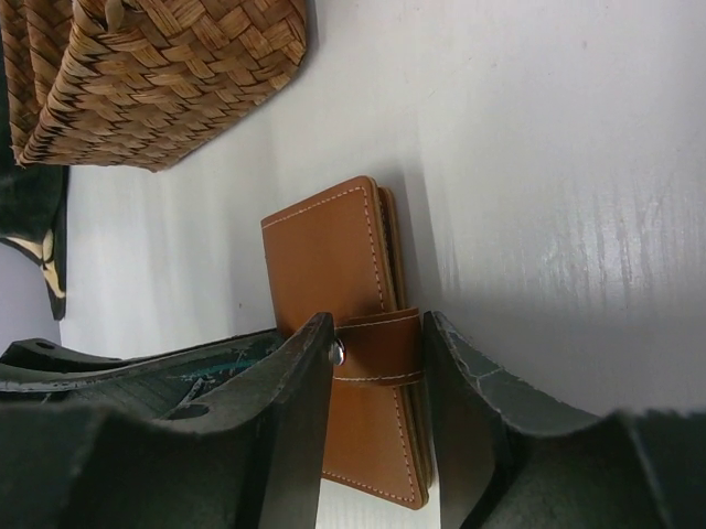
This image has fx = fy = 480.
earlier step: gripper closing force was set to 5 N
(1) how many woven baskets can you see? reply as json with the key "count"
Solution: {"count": 1}
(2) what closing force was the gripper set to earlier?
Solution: 5 N
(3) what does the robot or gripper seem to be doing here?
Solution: it seems to be gripping a brown wallet-like item on a white surface.
(4) Does reaching the card holder @ (331, 259) mean moving the hand left or right?
Solution: Left.
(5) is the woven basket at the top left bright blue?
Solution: no, it's tan-brown
(6) So how far away from us is the card holder @ (331, 259) in this picture? In millimetres, please.
Solution: 169 mm.
